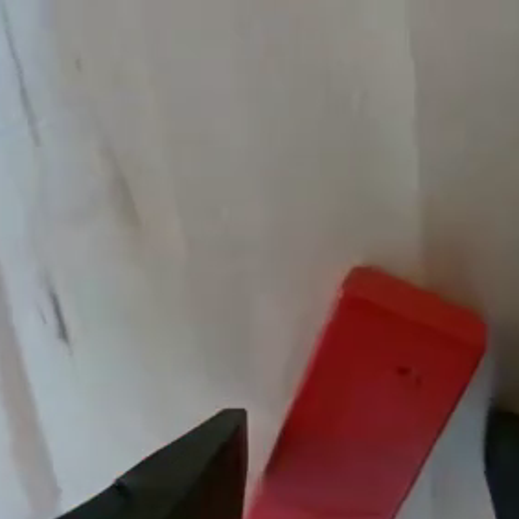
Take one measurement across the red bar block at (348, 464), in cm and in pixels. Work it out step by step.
Physical size ≈ 2.3 cm
Edge pixels: (281, 434), (408, 491)
Size in the image = √((408 - 281)² + (491 - 434)²) = 139 px
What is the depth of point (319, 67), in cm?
9.1
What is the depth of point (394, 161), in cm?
9.3
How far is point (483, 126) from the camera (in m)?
0.09
